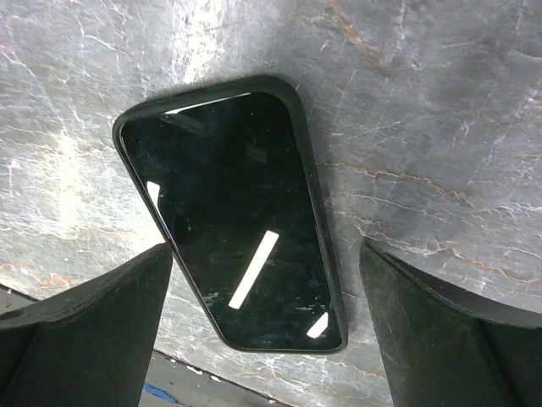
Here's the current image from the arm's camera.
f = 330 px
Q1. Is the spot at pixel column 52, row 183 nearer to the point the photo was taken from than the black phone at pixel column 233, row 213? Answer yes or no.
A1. no

